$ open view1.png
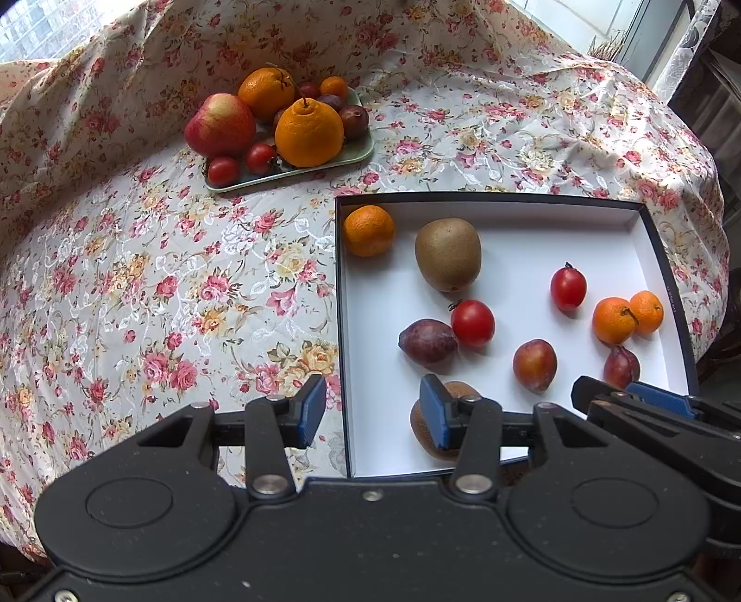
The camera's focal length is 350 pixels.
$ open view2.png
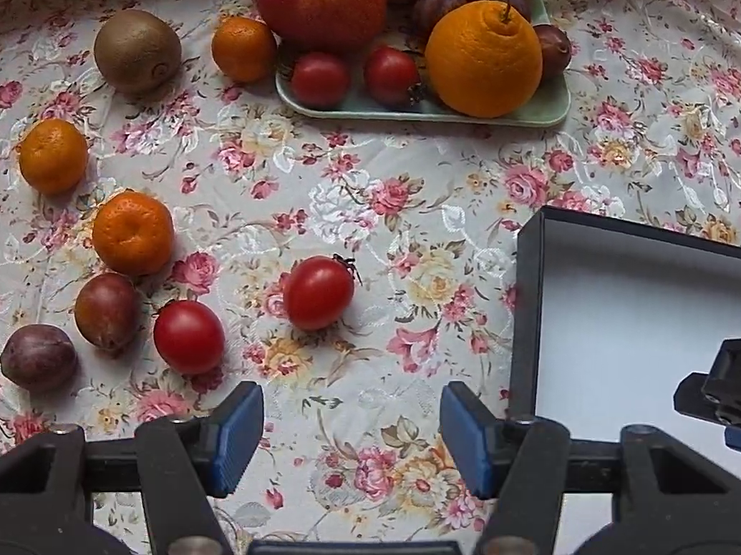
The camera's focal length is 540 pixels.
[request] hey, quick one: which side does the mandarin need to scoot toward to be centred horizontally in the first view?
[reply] left
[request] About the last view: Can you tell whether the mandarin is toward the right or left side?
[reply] left
